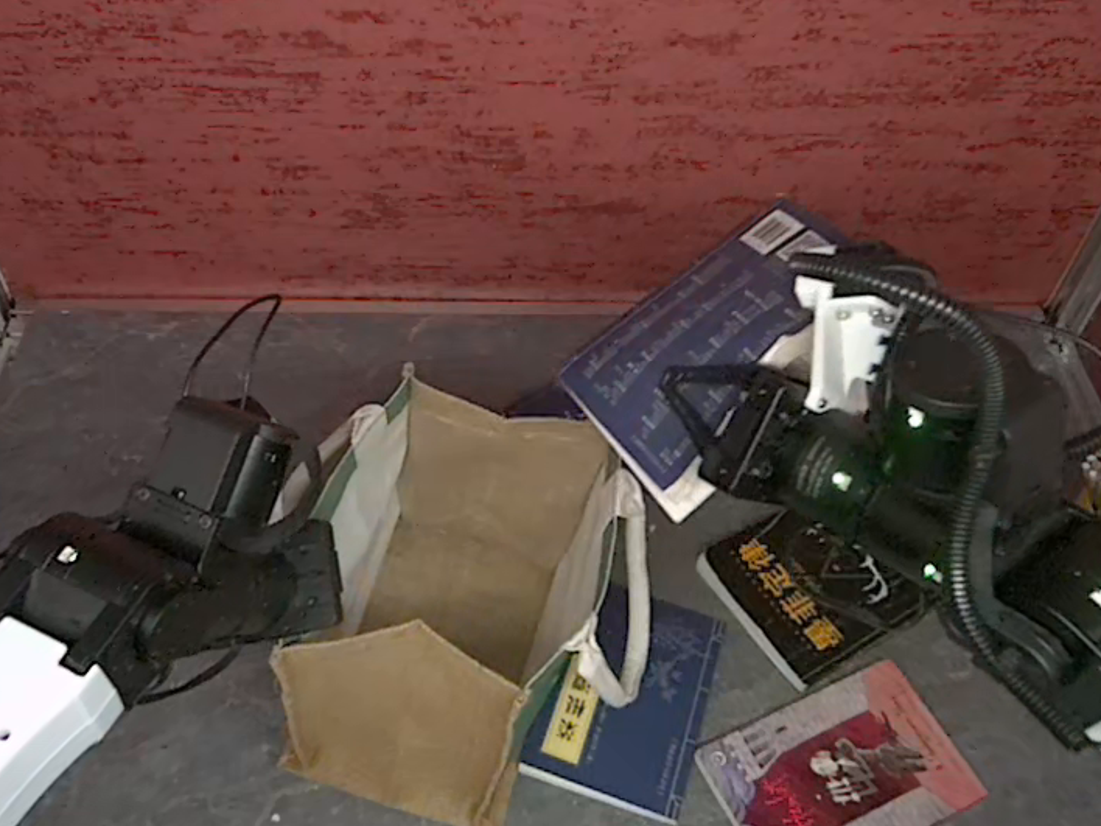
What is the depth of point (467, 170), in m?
1.126
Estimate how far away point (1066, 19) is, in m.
0.998
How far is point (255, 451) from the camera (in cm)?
57.4
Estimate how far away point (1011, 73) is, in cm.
104.1
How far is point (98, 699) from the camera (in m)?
0.485
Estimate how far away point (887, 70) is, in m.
1.033
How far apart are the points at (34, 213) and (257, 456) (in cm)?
73.1
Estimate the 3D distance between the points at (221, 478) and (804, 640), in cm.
60.1
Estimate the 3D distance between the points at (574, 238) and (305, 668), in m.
0.619
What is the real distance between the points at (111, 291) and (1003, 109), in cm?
92.9
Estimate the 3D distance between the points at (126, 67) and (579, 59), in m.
0.415
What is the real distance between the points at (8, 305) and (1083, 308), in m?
1.189
